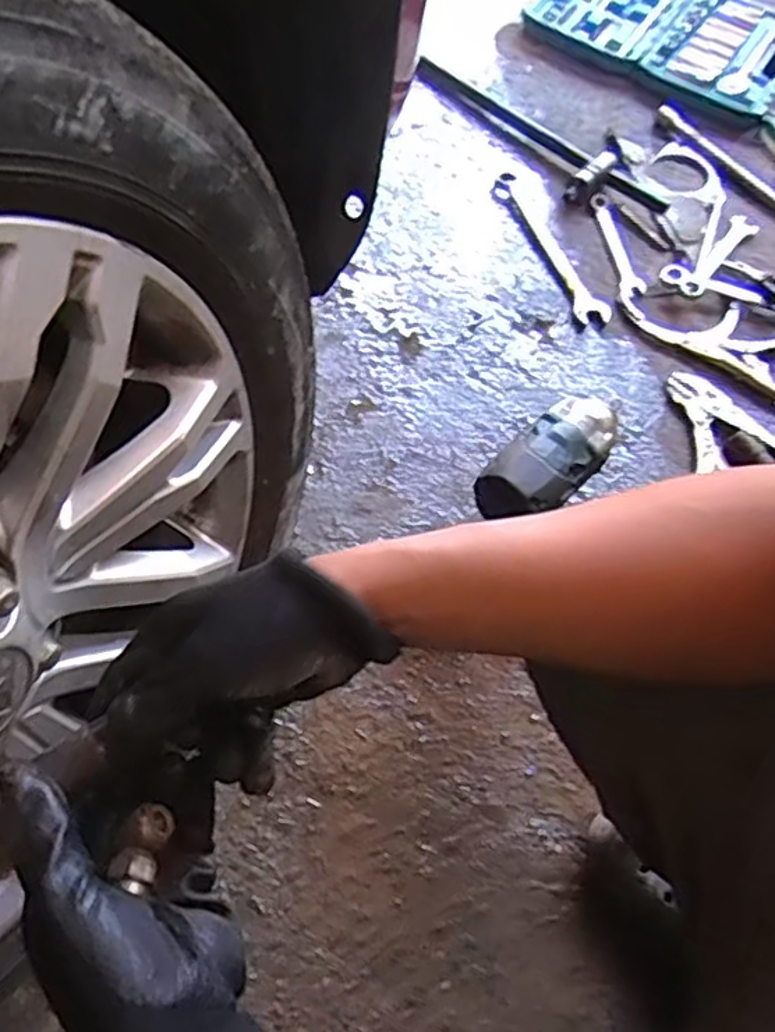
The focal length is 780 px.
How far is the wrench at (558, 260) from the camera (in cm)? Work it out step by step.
Edges: (497, 177), (602, 328)
Actual size parallel to the image plane: about 23.8 cm
Size in the image = sqrt((602 - 497)^2 + (328 - 177)^2) = 184 px
Depth = focal length * actual size / size in the image = 780 * 23.8 / 184 = 100.9 cm
